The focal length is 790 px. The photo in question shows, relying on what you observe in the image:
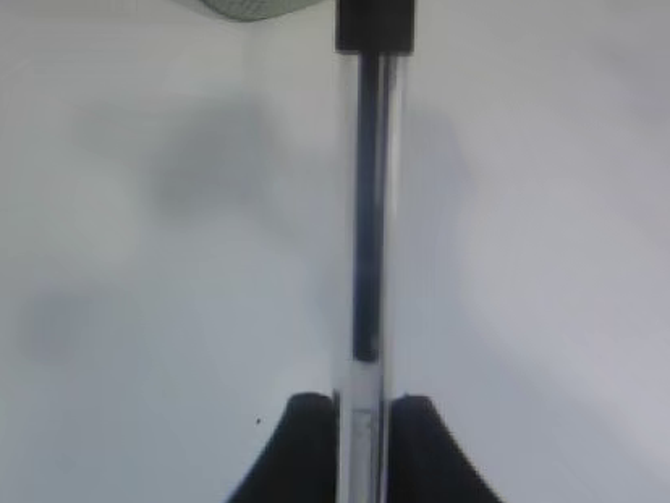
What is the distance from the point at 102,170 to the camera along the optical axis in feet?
1.232

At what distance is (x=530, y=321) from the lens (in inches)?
17.19

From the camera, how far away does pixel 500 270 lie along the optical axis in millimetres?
445

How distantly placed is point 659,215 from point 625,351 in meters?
0.116

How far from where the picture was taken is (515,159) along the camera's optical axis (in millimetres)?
493

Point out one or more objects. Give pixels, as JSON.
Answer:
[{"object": "clear-barrelled pen", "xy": [366, 207]}]

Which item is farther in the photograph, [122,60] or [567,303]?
[567,303]

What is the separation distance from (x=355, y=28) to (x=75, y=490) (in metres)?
0.260

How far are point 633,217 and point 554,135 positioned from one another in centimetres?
7.3

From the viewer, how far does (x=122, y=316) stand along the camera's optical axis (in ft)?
1.137

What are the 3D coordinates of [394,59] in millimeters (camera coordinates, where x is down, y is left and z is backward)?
(-25, -8, -102)

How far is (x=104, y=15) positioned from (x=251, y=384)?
0.209 m

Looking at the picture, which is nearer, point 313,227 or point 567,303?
point 313,227

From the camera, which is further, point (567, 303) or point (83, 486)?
point (567, 303)

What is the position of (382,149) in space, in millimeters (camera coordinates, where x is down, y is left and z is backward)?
(-13, -6, -105)

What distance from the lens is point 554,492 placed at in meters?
0.392

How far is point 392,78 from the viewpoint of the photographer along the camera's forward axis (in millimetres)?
103

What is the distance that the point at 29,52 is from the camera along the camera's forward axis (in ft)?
1.276
